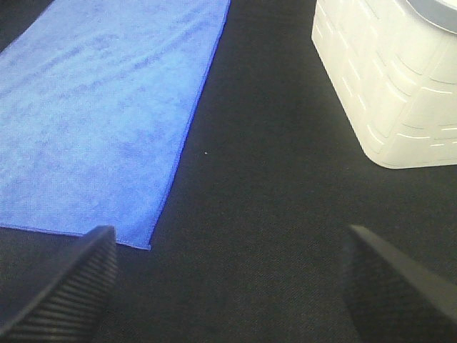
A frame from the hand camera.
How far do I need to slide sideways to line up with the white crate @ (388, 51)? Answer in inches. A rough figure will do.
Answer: 7 inches right
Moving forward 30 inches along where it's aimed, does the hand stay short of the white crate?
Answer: no
